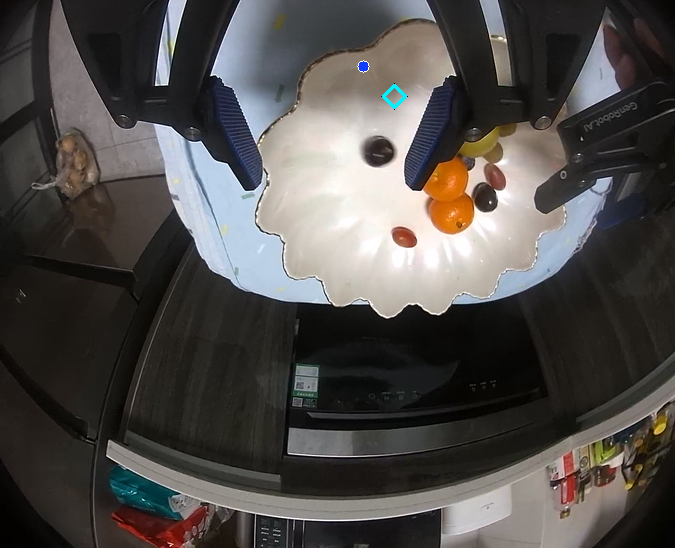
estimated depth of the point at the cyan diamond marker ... 17.4 centimetres
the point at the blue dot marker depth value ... 13.7 centimetres
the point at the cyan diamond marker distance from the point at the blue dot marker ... 4.7 centimetres
